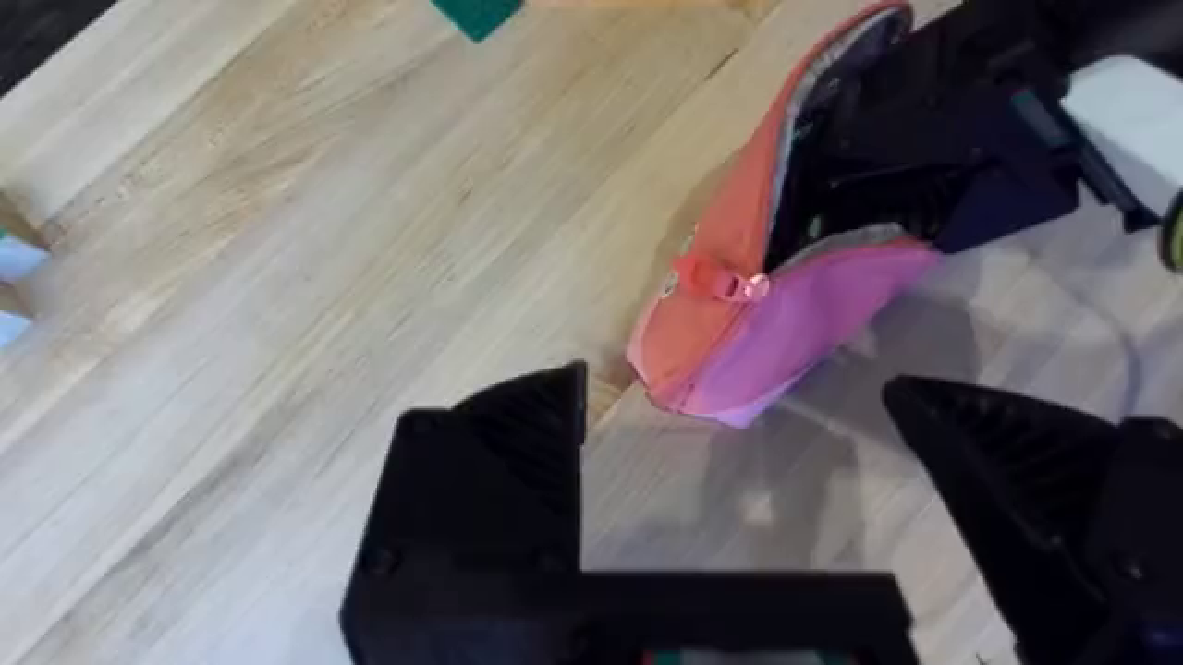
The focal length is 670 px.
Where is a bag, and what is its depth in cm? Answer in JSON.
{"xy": [769, 298], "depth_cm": 28.4}
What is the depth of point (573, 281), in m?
0.38
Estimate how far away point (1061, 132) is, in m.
0.22
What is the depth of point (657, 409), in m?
0.36
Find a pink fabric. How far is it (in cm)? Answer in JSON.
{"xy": [827, 296], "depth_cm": 29.9}
